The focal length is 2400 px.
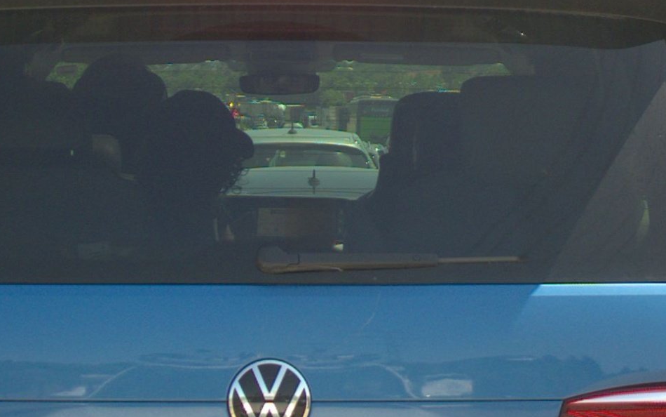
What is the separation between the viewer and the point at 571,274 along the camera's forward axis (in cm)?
387

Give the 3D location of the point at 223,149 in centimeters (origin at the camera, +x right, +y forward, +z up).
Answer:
(-19, 419, 10)

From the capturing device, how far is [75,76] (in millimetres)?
3840

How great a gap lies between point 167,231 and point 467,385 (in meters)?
0.62

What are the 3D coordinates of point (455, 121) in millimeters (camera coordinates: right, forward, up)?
(197, 3850, 139)

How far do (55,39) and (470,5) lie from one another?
67 centimetres

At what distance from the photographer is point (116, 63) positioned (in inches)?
154

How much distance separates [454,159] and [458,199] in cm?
9

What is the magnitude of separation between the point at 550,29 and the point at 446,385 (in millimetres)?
591

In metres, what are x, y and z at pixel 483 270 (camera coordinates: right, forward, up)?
(0.23, 3.69, -0.09)

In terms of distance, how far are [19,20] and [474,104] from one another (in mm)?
738

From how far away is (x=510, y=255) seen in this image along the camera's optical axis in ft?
12.9

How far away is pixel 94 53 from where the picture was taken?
3888 mm

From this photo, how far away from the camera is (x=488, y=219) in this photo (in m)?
4.02

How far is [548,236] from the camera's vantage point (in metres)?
3.81

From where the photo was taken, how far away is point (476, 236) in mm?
3898

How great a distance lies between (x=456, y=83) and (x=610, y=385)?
21.0 inches

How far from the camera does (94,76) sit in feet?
12.6
